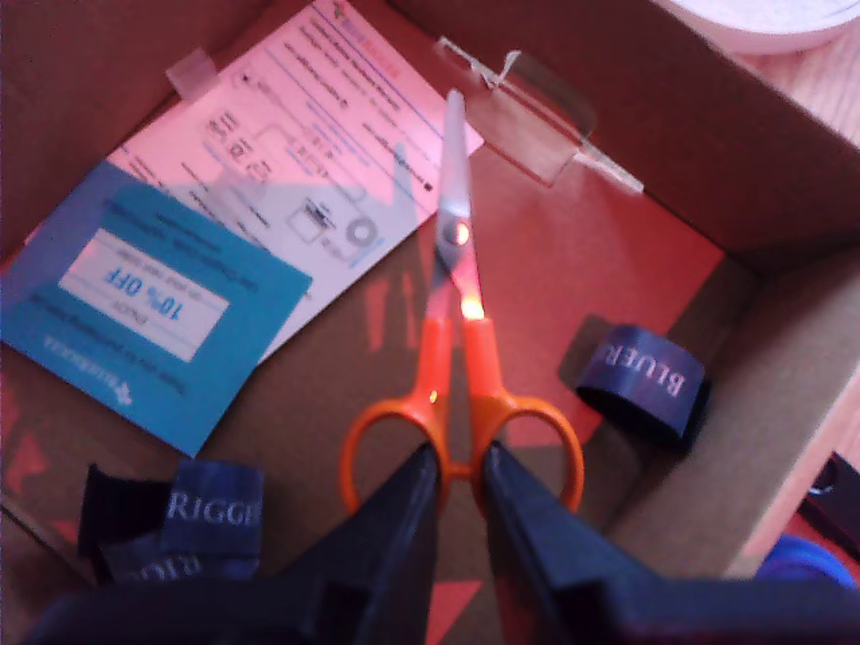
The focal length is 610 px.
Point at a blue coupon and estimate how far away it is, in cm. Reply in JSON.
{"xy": [151, 308], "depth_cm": 18.3}
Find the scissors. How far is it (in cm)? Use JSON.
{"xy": [493, 406], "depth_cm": 12.3}
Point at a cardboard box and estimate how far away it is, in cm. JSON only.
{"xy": [733, 261], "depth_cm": 19.9}
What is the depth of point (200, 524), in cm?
14.3
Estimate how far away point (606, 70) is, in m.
0.172
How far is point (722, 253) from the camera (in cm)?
19.9
